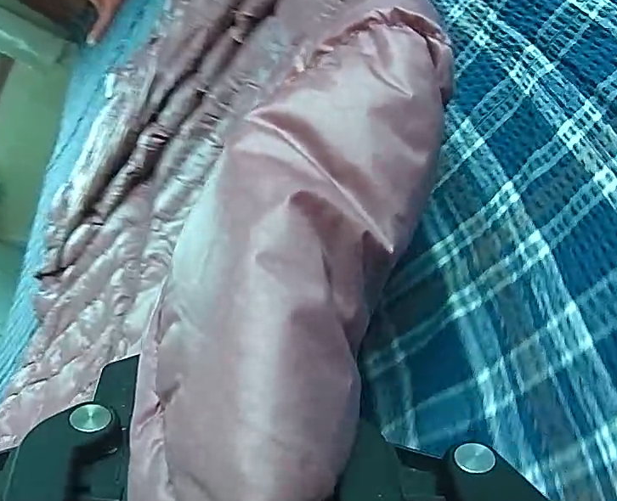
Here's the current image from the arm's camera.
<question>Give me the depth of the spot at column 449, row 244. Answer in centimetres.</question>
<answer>17.6</answer>
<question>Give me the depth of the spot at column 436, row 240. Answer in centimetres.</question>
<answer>18.0</answer>
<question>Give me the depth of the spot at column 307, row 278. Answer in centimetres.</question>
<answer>8.5</answer>
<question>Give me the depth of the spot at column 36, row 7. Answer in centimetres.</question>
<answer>177.4</answer>
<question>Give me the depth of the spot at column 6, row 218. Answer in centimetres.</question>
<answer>256.2</answer>
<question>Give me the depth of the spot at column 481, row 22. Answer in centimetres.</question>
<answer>19.3</answer>
